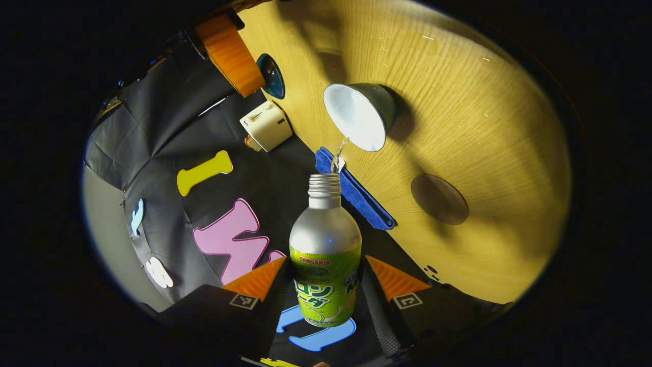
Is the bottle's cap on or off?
The cap is off, leaving the threaded neck exposed.
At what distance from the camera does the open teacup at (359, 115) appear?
About 12.9 centimeters.
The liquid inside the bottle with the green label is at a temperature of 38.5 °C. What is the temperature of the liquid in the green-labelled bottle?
The liquid in the bottle is at 38.5 °C.
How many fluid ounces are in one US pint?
16 US fluid ounces
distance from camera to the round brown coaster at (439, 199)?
It's 16.9 centimeters away.
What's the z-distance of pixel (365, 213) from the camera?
It's 49.8 centimeters away.
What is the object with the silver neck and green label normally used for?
Holding a drink
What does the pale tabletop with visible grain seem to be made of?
Wood or wood-effect laminate
